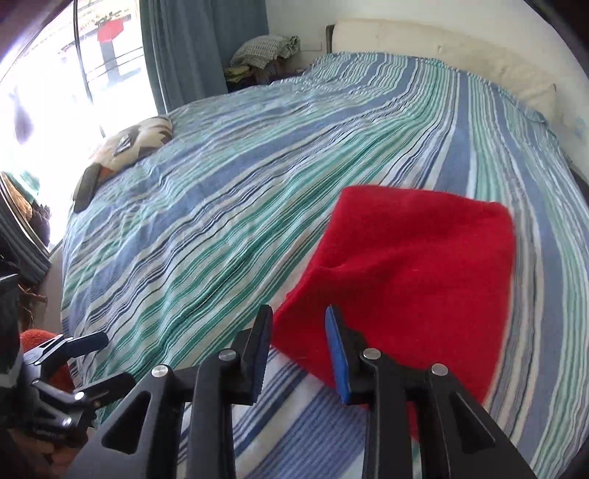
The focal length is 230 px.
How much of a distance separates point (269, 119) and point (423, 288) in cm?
55.1

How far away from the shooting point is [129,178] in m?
0.41

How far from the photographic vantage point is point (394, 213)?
0.613 feet

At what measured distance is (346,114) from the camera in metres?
0.52

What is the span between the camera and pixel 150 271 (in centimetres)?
22.3

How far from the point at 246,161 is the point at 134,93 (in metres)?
2.05

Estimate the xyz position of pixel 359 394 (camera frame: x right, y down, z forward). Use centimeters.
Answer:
(2.0, 4.6, 6.1)

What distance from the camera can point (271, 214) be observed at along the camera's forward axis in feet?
0.85

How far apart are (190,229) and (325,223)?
162 millimetres

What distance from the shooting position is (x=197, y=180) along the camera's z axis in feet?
1.10

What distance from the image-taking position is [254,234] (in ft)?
0.79

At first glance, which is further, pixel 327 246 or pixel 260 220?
pixel 260 220

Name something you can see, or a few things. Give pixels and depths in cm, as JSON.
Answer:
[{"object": "patterned pillow", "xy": [133, 143], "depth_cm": 50.4}]

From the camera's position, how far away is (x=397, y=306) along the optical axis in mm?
139

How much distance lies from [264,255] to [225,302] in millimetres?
61

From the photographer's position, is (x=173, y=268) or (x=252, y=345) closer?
(x=252, y=345)

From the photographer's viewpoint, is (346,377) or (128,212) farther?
(128,212)

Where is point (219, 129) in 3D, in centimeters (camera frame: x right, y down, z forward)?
(-20.2, -31.7, 51.1)
